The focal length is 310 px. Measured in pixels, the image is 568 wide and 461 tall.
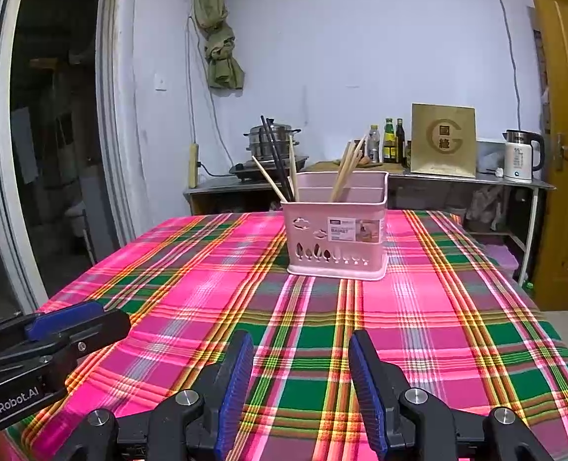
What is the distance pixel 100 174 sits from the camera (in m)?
1.66

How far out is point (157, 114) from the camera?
1318mm

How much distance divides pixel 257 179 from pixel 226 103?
73.1cm

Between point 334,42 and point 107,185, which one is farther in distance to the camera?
point 334,42

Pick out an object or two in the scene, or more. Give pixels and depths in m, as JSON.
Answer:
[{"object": "white kettle", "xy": [521, 156], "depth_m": 1.004}, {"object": "steel counter", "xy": [478, 179], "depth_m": 1.103}, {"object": "brown box", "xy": [443, 139], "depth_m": 1.128}]

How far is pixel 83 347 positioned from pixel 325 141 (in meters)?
1.75

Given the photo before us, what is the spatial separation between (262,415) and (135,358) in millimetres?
166

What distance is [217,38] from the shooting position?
5.167 feet

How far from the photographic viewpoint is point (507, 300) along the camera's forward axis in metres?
0.30

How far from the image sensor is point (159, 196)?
4.546 ft

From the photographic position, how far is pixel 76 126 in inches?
92.59

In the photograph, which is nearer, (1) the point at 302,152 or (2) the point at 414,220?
(2) the point at 414,220

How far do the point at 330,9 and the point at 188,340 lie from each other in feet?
6.23

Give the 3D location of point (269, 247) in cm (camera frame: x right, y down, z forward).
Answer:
(-2.8, 3.1, 56.7)

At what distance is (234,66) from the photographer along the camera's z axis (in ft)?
5.59

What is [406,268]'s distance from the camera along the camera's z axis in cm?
42.9

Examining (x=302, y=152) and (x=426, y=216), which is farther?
(x=302, y=152)

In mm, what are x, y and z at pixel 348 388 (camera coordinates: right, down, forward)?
(54, 133, 229)
